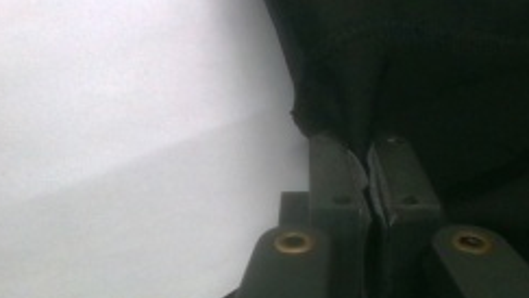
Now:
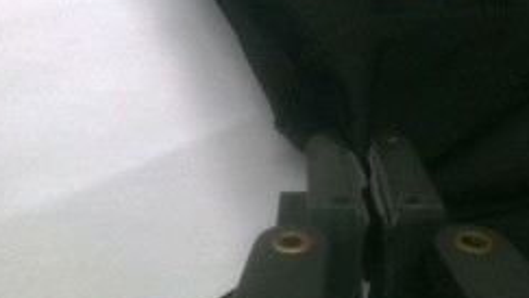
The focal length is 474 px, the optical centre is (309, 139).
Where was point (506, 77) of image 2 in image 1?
out of view
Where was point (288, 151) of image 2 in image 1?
hidden
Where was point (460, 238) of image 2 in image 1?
on the gripper
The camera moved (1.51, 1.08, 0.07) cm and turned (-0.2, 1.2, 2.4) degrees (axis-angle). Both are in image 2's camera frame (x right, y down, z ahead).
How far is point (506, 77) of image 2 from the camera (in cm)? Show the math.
Match in image 1: out of view, so can't triangulate
Depth by eye ≈ 13.9 cm
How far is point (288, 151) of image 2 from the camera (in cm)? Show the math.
Match in image 1: hidden, so can't triangulate
Depth by eye ≈ 12.5 cm
